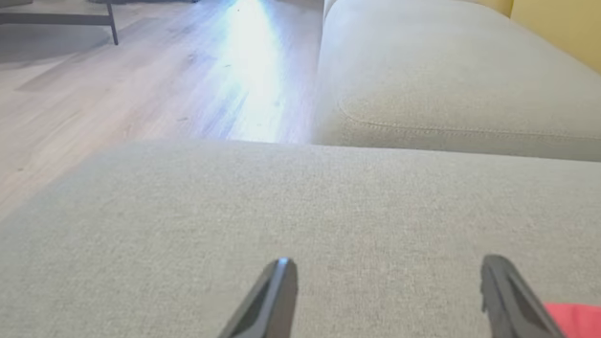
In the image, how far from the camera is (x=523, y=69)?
2.664 ft

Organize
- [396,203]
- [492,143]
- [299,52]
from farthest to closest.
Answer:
[299,52]
[492,143]
[396,203]

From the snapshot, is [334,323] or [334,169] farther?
[334,169]

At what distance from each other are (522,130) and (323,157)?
339 millimetres

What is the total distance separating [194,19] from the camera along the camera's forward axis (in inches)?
112.37

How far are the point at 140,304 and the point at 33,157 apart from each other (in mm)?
1180

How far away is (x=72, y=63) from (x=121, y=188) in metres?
1.792

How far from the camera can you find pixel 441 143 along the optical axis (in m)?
0.632

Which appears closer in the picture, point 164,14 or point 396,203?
point 396,203

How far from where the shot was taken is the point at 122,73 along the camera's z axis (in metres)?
1.931

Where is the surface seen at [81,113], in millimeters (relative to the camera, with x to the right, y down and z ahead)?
(-646, -159, 1560)

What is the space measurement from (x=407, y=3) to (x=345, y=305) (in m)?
1.255

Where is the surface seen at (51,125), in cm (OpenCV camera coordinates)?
(-69.5, -11.4, 147.4)

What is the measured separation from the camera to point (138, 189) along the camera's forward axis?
405 mm

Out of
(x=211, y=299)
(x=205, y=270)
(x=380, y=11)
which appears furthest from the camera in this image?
(x=380, y=11)

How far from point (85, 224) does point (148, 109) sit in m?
1.305

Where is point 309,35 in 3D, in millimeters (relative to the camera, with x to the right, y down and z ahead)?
(61, -714, 2668)

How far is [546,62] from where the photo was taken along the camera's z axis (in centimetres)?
86.8

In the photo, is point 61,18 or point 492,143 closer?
point 492,143

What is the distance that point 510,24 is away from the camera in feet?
3.992

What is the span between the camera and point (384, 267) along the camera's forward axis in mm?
291

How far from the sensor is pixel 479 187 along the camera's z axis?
1.270ft

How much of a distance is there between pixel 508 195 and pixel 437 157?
102 millimetres
